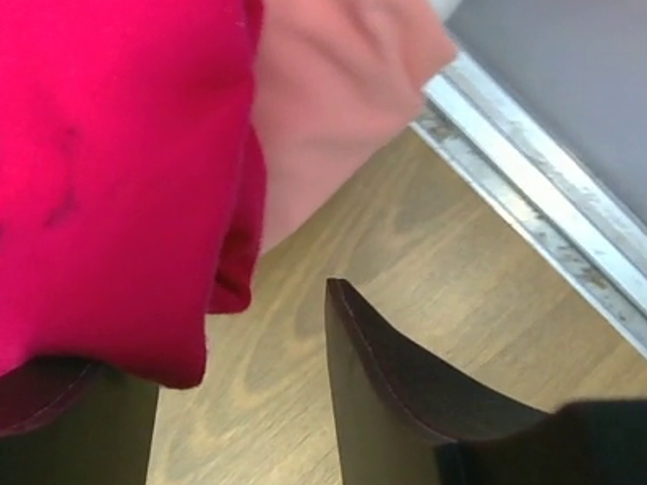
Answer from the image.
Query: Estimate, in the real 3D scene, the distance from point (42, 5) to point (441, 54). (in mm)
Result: roughly 96 mm
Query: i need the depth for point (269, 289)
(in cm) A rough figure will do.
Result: Close to 22 cm.
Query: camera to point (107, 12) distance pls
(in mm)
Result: 119 mm or so.
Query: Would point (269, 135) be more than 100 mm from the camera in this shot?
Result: yes
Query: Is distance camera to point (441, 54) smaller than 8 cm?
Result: no
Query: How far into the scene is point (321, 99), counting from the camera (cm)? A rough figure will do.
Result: Looks like 16 cm.
